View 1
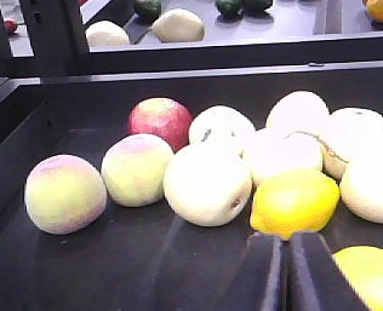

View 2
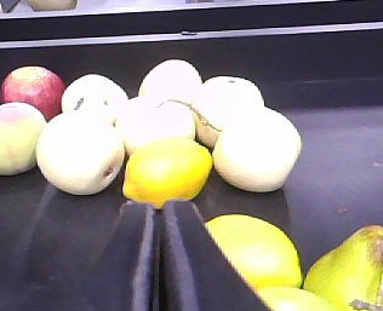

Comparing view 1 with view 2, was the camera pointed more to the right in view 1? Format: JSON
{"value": "no"}
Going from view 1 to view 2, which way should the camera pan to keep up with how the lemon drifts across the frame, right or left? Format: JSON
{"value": "left"}
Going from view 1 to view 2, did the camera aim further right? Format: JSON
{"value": "yes"}
